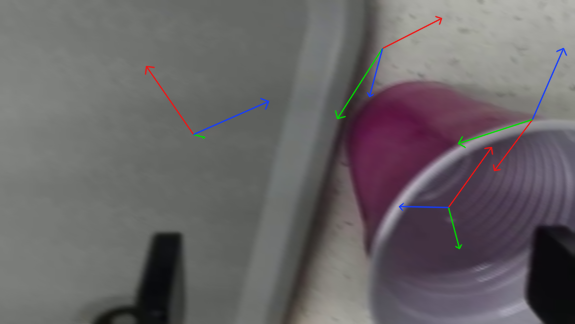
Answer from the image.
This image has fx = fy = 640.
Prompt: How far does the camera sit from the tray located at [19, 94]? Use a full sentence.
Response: The z-distance from the camera to the tray located at [19, 94] is 0.270 m.

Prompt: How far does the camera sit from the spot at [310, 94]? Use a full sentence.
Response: Seen from the camera, the spot at [310, 94] lies at a depth of 0.280 m.

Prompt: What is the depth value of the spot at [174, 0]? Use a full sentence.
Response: The camera sees the spot at [174, 0] at a depth of 0.265 m.

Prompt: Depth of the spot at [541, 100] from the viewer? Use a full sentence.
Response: The spot at [541, 100] has a depth from the camera of 0.305 m.

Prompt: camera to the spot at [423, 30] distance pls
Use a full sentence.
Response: Along the camera's viewing axis, the spot at [423, 30] is 0.286 m out.

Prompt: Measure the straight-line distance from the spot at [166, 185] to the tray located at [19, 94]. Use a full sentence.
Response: distance from the spot at [166, 185] to the tray located at [19, 94] is roughly 0.076 m

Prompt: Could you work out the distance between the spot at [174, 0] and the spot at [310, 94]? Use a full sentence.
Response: The actual distance between the spot at [174, 0] and the spot at [310, 94] is close to 0.070 m.

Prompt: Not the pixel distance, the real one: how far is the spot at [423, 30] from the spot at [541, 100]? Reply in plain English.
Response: Straight-line distance, the spot at [423, 30] to the spot at [541, 100]: 0.067 m.

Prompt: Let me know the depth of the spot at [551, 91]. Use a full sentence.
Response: The z-distance from the camera to the spot at [551, 91] is 0.304 m.

